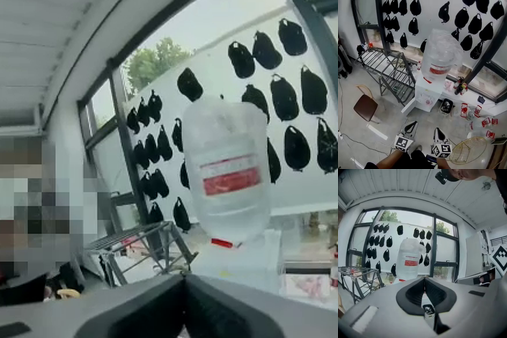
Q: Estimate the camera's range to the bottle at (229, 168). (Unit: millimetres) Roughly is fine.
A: 489 mm
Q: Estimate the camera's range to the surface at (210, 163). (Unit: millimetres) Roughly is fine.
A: 513 mm
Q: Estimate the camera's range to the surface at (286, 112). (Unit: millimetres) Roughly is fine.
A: 831 mm
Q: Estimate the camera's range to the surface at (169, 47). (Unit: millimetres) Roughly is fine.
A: 1328 mm
